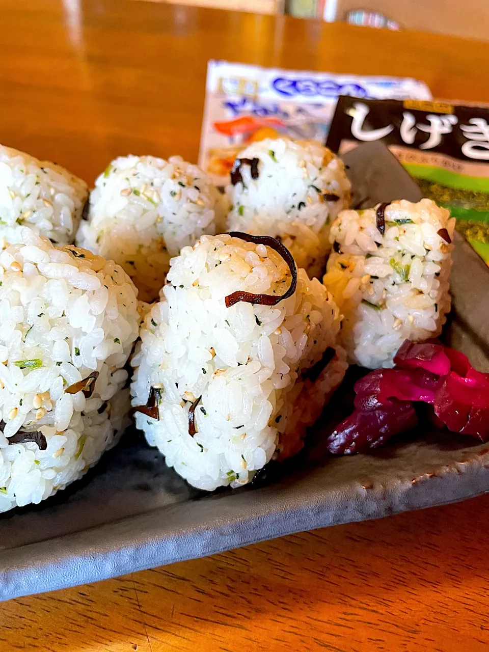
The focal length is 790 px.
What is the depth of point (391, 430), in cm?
21.9
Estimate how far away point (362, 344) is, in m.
0.23
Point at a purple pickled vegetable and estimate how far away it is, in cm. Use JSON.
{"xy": [372, 428], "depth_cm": 21.9}
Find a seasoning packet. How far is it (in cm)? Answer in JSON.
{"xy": [277, 107], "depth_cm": 43.1}
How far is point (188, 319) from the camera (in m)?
0.20
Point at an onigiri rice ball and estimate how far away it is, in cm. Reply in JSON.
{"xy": [235, 360], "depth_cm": 19.5}
